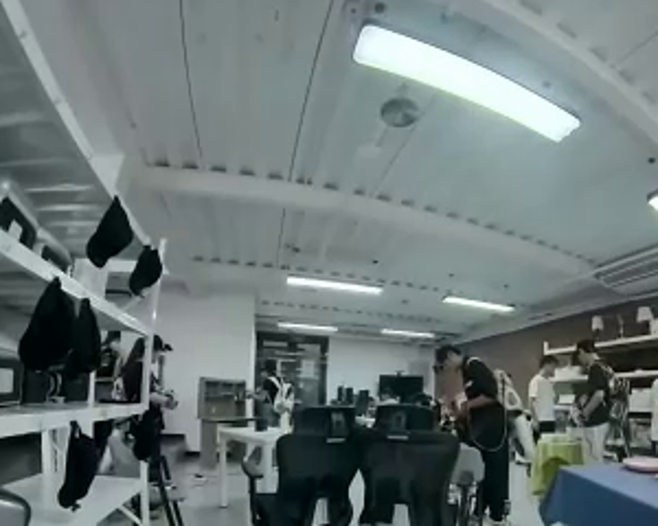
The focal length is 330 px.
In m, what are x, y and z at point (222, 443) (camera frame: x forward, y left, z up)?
(2.739, 1.052, -1.624)

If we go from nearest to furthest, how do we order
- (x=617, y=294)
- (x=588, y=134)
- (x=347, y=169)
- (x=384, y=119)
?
1. (x=384, y=119)
2. (x=588, y=134)
3. (x=347, y=169)
4. (x=617, y=294)

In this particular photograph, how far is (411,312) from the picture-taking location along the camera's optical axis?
5.14 metres

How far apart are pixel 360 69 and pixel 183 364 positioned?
183.53 inches

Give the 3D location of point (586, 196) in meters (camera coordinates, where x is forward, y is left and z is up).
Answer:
(2.516, -2.220, 0.736)

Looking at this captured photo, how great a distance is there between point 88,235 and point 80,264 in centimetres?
40.3

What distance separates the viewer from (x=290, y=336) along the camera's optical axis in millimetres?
5166

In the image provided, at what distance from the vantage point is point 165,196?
127.64 inches

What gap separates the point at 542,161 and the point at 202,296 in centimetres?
481.9

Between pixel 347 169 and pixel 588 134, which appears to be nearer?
pixel 588 134

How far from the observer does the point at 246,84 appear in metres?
2.09

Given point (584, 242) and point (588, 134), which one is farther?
point (584, 242)

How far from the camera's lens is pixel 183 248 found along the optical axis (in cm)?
434.9

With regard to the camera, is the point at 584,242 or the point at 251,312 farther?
the point at 251,312

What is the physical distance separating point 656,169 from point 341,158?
2521 mm

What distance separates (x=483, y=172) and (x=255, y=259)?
10.214 feet

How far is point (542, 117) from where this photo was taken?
1554 millimetres

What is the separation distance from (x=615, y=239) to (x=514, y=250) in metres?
1.21

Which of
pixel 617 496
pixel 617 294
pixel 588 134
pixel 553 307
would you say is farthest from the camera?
pixel 553 307

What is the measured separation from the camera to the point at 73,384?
140.1cm

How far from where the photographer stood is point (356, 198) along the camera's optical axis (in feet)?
10.16

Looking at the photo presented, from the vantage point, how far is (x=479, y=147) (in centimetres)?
235.4

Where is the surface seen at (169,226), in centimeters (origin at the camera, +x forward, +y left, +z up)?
(383.1, 182.3, 47.6)
